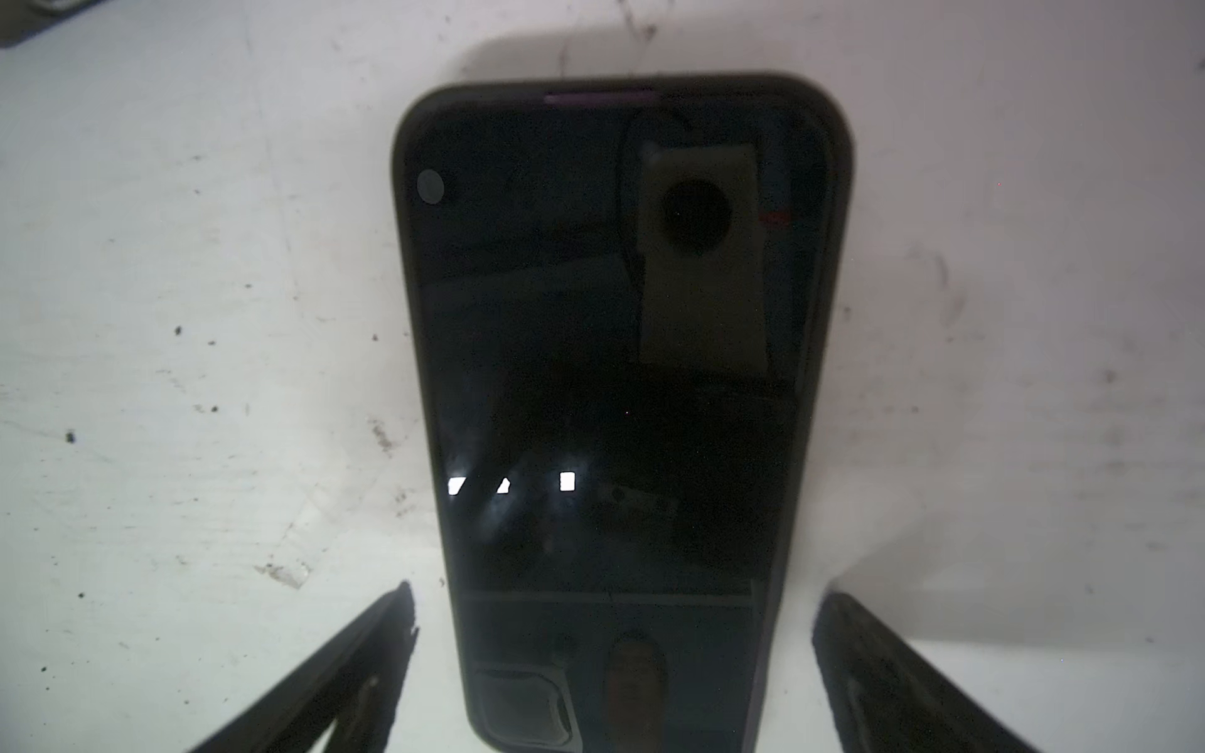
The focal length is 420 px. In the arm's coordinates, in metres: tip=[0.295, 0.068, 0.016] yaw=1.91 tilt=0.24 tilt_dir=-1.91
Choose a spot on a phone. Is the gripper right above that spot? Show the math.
Phone: pixel (609, 618)
Where the gripper would land: (608, 606)
Offset right in the image ≈ 0.000 m
Offset up in the image ≈ -0.003 m
Image right, in the arm's axes = (cos(yaw), sin(yaw)) = (cos(1.91), sin(1.91)) = (-0.333, 0.943)
Image up, in the arm's axes = (-sin(yaw), cos(yaw)) = (-0.943, -0.333)
Move = offset right × image right + offset up × image up = 0.000 × (-0.333, 0.943) + (-0.003) × (-0.943, -0.333) = (0.003, 0.001) m
Goal = tip + move = (0.295, 0.068) + (0.003, 0.001) = (0.298, 0.069) m
Distance to move = √(0.003² + 0.001²) = 0.003 m
Lined up (within 0.02 m)? 0.003 < 0.02, so yes
